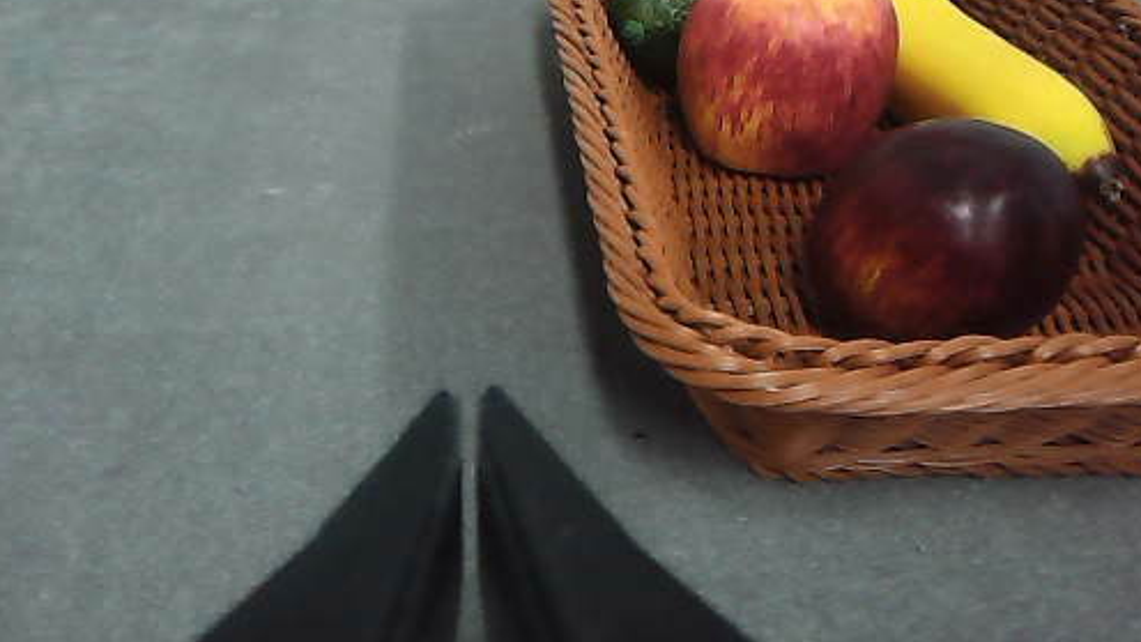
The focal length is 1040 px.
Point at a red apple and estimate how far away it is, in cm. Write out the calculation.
Pixel: (787, 47)
Edges: (679, 50), (893, 77)
Apparent size = sqrt((893 - 679)^2 + (77 - 50)^2) = 216 px
Actual size ≈ 6.7 cm
Depth = focal length * actual size / apparent size = 1040 * 6.7 / 216 = 32.3 cm
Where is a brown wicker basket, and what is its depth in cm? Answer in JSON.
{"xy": [1084, 392], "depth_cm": 20.5}
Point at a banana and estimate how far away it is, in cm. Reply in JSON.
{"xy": [962, 70], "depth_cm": 34.2}
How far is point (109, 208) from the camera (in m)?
0.36
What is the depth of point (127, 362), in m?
0.29
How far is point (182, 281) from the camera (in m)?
0.33
